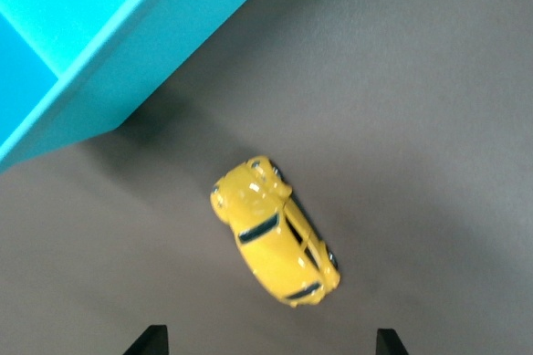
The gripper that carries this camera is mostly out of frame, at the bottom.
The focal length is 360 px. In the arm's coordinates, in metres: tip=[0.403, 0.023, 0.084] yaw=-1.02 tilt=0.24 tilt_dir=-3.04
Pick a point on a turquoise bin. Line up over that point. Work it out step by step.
Turquoise bin: at (84, 56)
Going straight down, the gripper lands at: (288, 284)
Gap right in the image ≈ -0.060 m
Gap up in the image ≈ 0.125 m
Image right, in the arm's axes = (cos(yaw), sin(yaw)) = (cos(-1.02), sin(-1.02)) = (0.523, -0.852)
Image up, in the arm's axes = (-sin(yaw), cos(yaw)) = (0.852, 0.523)
Move = gap right * image right + gap up * image up = -0.060 * (0.523, -0.852) + 0.125 * (0.852, 0.523) = (0.075, 0.116) m
New position = tip + move = (0.403, 0.023) + (0.075, 0.116) = (0.478, 0.139) m
Length of the move = sqrt(0.075^2 + 0.116^2) = 0.138 m
Lined up before the move (within 0.02 m)? 0.138 >= 0.02, so no
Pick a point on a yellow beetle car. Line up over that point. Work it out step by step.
Yellow beetle car: at (283, 249)
Going straight down, the gripper lands at: (288, 284)
Gap right in the image ≈ -0.002 m
Gap up in the image ≈ 0.024 m
Image right, in the arm's axes = (cos(yaw), sin(yaw)) = (cos(-1.02), sin(-1.02)) = (0.523, -0.852)
Image up, in the arm's axes = (-sin(yaw), cos(yaw)) = (0.852, 0.523)
Move = gap right * image right + gap up * image up = -0.002 * (0.523, -0.852) + 0.024 * (0.852, 0.523) = (0.019, 0.014) m
New position = tip + move = (0.403, 0.023) + (0.019, 0.014) = (0.422, 0.037) m
Length of the move = sqrt(0.019^2 + 0.014^2) = 0.024 m
Lined up before the move (within 0.02 m)? 0.024 >= 0.02, so no
